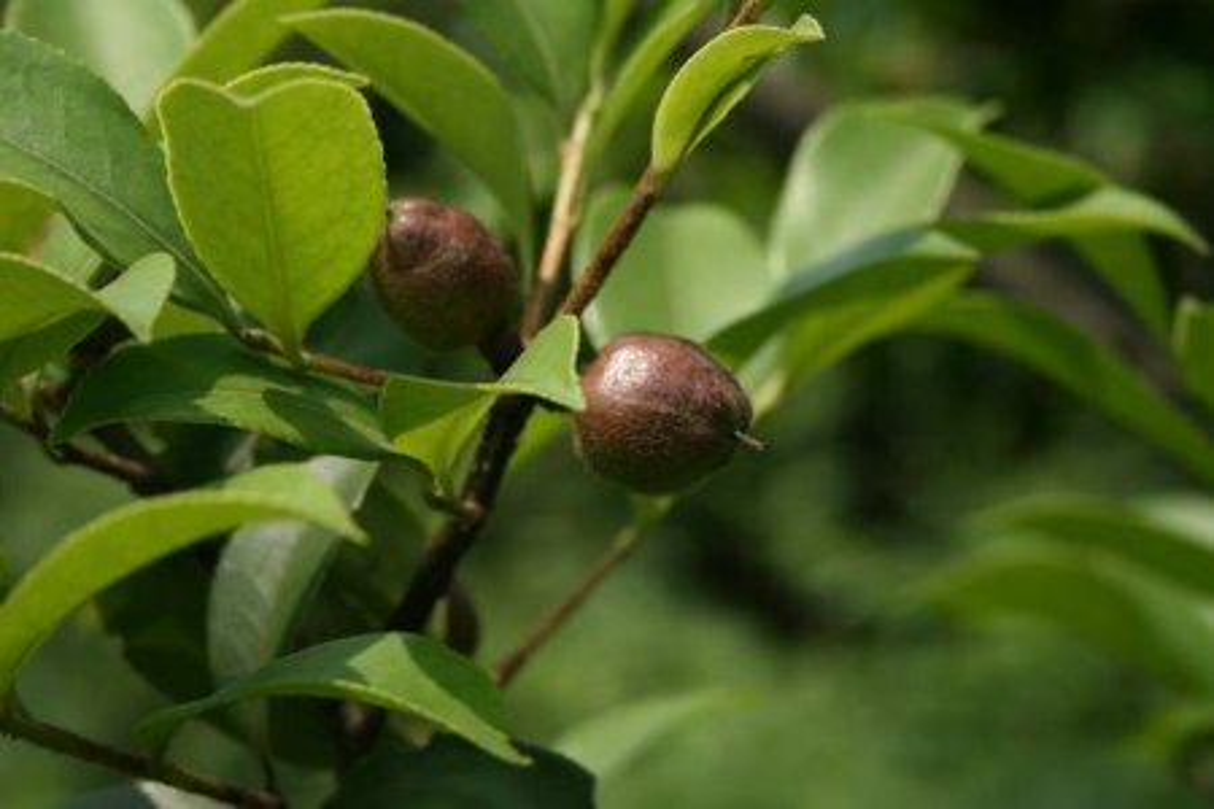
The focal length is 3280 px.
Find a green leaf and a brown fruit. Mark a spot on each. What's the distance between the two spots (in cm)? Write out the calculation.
Green leaf: pixel (370, 683), depth ≈ 33.9 cm
Brown fruit: pixel (659, 413), depth ≈ 36.1 cm
Difference in the image plane ≈ 4.1 cm
Depth difference = 36.1 − 33.9 = 2.2 cm
Straight-line distance = √(difference in the image plane² + depth difference²) = √(4.1² + 2.2²) = 4.7 cm
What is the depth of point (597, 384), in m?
0.368
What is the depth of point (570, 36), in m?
0.433
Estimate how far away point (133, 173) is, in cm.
36.1
